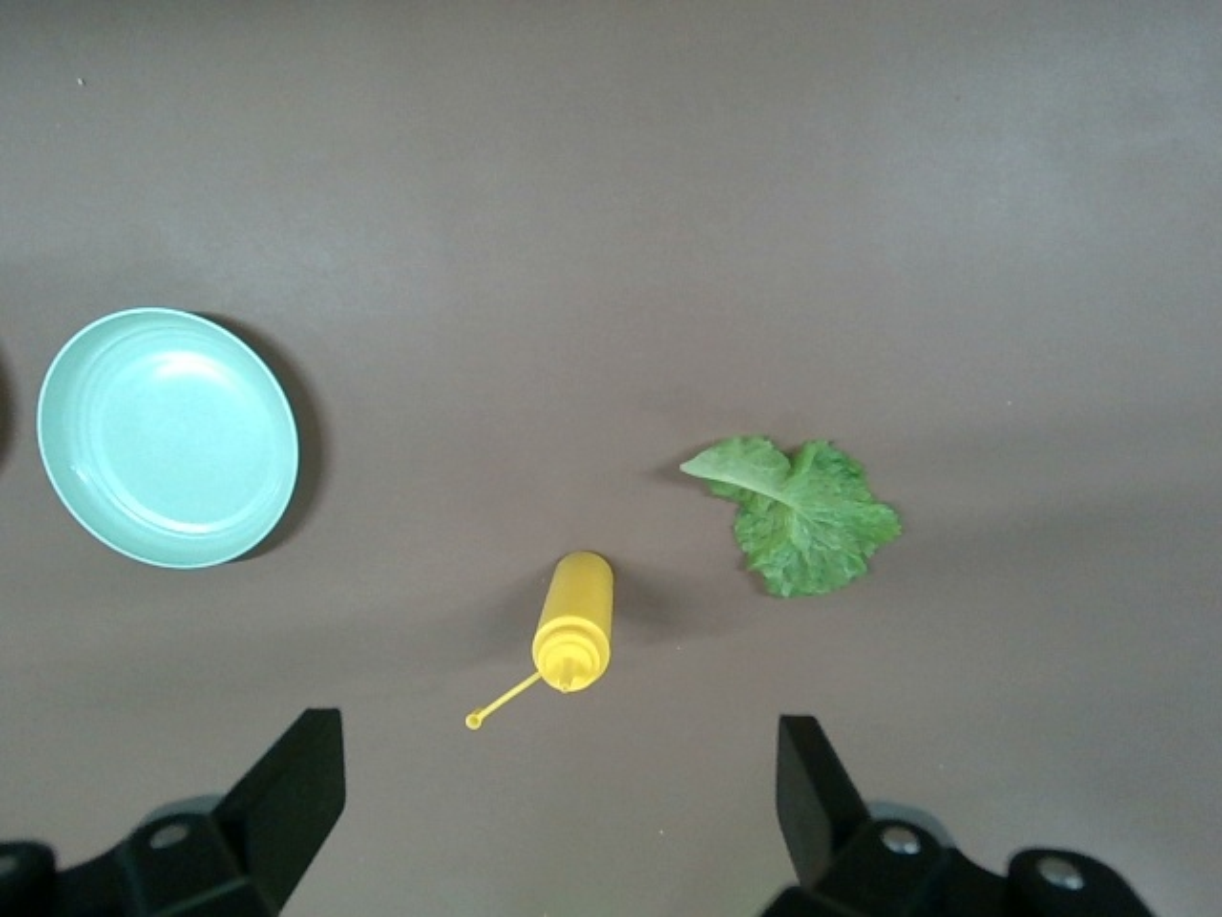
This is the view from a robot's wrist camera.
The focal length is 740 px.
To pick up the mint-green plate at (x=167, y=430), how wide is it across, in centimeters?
Somewhere near 19.9cm.

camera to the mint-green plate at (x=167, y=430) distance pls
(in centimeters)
Depth: 56.7cm.

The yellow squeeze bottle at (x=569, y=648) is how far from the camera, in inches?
Its depth is about 17.2in.

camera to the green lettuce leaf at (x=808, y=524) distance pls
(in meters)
Roughly 0.552m.

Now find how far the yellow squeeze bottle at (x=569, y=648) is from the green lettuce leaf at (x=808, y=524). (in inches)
approx 8.5in

